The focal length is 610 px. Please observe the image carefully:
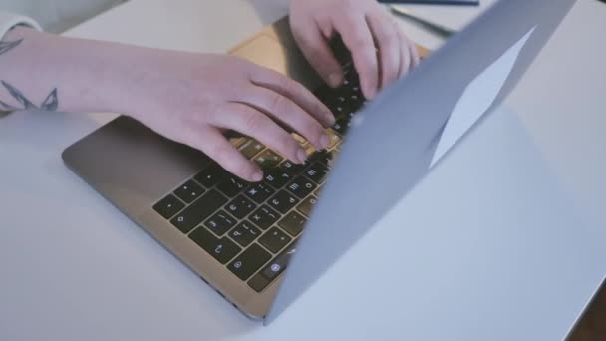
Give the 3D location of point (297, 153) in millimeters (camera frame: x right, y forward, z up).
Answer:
(-4, 500, 14)

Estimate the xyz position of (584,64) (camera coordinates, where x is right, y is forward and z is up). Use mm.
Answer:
(318, 693, 120)

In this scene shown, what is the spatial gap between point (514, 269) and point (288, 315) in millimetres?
189

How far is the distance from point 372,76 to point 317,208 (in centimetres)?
31

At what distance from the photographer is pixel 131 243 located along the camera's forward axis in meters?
0.48

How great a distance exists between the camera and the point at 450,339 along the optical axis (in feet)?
1.47

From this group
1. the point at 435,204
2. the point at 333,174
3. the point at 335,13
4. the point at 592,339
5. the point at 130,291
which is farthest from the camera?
the point at 592,339

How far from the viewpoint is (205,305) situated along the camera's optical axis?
45cm

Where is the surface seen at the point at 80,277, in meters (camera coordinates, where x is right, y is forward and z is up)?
(-0.16, 0.45, -0.08)

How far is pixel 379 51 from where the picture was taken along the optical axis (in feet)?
2.02

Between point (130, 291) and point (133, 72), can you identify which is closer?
point (130, 291)

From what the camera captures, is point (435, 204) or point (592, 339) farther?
point (592, 339)

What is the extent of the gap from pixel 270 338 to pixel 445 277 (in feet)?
0.49

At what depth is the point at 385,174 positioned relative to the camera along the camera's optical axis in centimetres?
39

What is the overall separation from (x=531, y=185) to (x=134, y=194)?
0.35 meters

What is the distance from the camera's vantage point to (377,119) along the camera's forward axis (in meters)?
0.28

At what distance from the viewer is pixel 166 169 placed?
52cm

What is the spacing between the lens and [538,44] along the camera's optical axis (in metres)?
0.57

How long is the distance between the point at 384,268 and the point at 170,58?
0.27 m

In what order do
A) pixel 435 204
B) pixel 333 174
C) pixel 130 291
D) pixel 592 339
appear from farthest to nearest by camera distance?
pixel 592 339
pixel 435 204
pixel 130 291
pixel 333 174

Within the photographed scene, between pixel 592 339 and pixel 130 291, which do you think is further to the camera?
pixel 592 339

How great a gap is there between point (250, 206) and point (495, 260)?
0.67 ft

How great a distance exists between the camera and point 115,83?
0.54 meters
